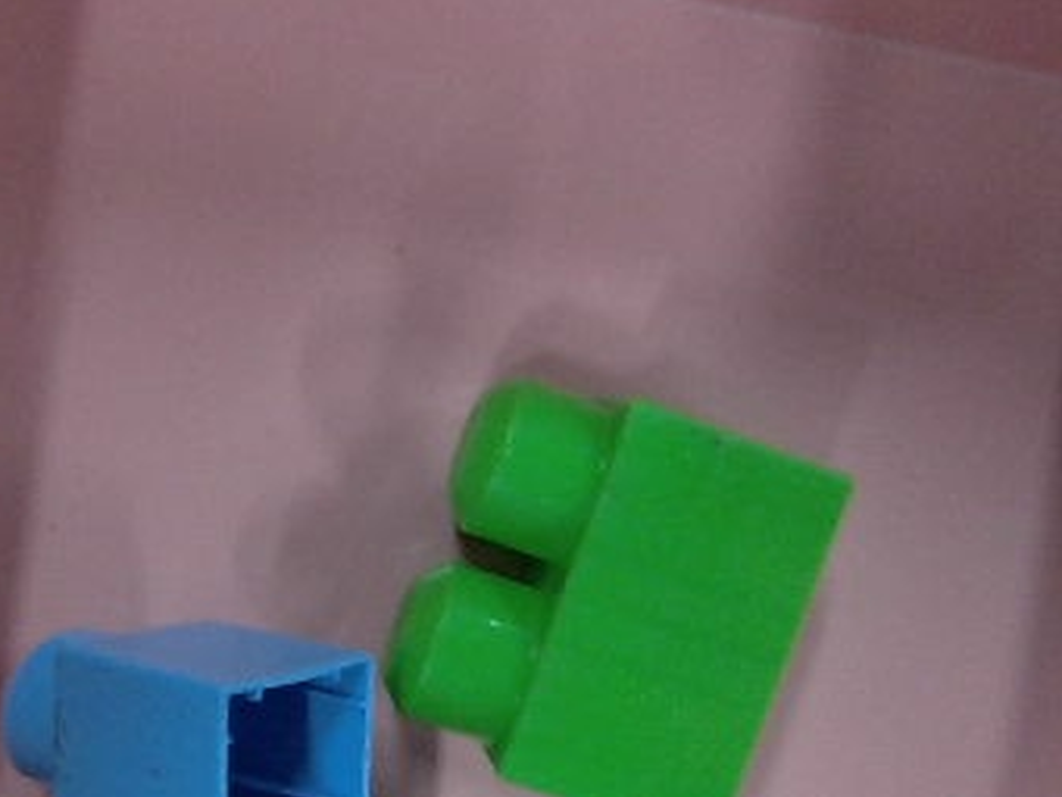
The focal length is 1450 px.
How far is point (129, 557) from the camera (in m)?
0.257
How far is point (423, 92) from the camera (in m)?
0.255
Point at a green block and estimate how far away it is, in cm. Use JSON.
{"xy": [610, 670], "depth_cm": 23.1}
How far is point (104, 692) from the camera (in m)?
0.212
